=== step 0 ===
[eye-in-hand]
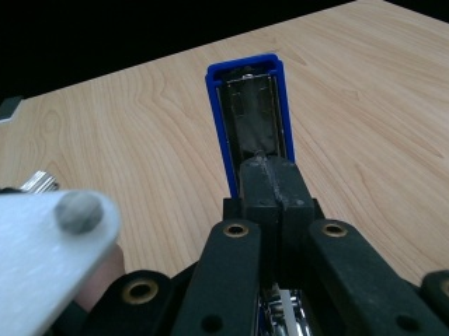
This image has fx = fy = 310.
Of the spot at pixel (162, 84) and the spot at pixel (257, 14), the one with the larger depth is the spot at pixel (257, 14).
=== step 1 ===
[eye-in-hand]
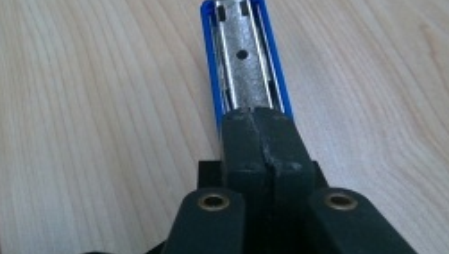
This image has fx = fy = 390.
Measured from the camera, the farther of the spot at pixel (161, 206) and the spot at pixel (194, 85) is the spot at pixel (194, 85).
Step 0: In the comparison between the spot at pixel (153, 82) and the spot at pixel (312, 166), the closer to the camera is the spot at pixel (312, 166).
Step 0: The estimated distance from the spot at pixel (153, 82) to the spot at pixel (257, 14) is 13.9 inches.
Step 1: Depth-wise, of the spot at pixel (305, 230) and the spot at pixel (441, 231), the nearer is the spot at pixel (305, 230).
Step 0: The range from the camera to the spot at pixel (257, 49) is 14.9 inches.
